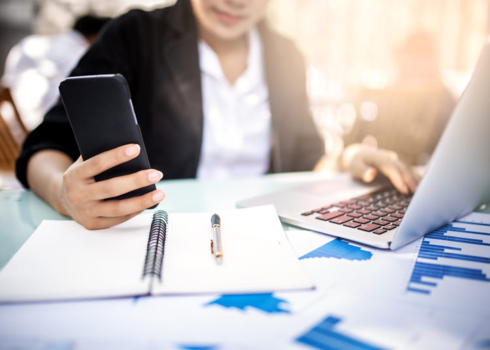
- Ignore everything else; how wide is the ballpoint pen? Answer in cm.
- approximately 1.1 centimeters
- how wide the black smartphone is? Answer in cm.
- approximately 7.5 centimeters
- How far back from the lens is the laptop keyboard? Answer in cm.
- approximately 66.7 centimeters
